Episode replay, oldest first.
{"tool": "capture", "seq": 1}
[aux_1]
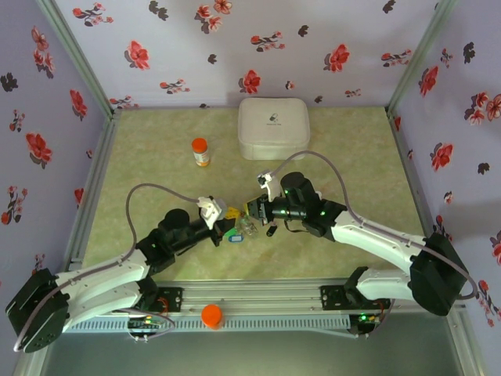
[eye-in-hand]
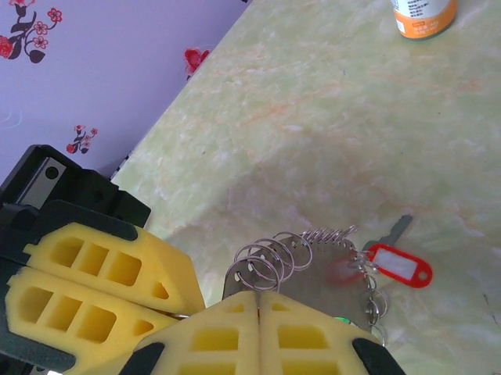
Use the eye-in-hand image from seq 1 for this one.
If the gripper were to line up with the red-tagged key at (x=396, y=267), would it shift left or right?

Right for the red-tagged key at (x=396, y=267).

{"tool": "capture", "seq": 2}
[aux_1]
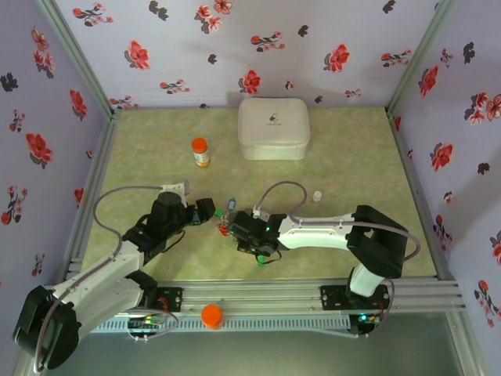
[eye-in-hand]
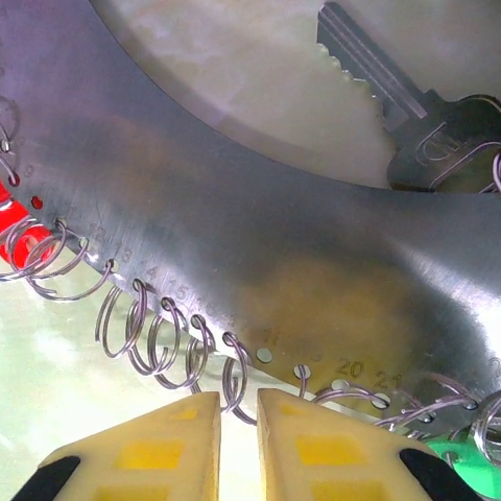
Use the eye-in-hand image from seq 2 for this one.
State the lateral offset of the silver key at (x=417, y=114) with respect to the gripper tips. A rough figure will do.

That's 0.04 m right.

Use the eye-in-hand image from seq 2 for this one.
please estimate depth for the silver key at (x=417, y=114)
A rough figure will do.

About 0.08 m.

